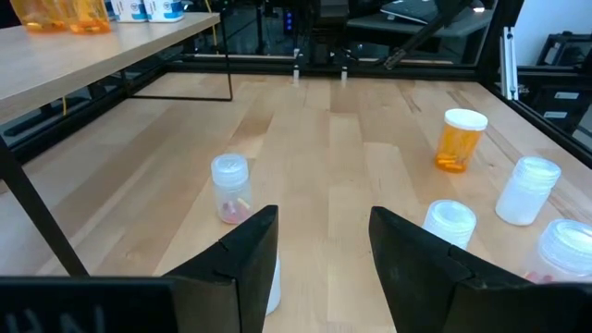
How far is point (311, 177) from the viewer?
1.174ft

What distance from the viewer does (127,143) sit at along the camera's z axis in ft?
1.388

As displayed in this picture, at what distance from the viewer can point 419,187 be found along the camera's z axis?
0.343 m

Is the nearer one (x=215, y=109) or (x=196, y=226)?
(x=196, y=226)

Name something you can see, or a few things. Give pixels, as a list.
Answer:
- clear bottle (229, 188)

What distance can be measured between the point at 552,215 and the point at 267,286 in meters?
0.346

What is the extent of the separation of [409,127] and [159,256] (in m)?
0.394

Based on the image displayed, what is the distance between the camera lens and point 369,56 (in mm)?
768

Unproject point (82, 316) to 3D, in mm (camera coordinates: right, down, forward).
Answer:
(-26, 18, 36)

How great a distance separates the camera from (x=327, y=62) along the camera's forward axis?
694 millimetres

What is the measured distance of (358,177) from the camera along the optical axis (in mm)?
359

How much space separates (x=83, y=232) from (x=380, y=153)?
0.349 meters

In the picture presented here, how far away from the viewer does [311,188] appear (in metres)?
0.340

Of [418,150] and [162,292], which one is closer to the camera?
[162,292]

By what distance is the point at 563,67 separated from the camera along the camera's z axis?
0.677m

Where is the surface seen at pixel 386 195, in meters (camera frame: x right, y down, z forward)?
(0.096, 0.029, 0.330)

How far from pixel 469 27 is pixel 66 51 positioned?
95.2cm
